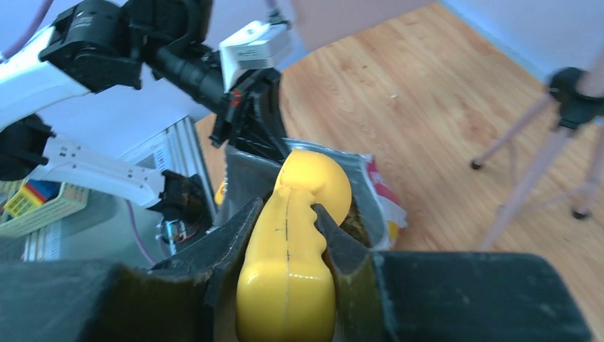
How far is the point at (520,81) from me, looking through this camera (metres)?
Its depth is about 0.593 m.
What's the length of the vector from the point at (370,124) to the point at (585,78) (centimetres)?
Close to 43.2 cm.
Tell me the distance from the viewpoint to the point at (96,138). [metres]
That's 0.817 m.
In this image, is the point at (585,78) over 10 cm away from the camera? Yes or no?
Yes.
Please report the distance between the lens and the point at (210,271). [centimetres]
Its depth is about 6.7 cm.
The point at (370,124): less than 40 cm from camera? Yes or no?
No.
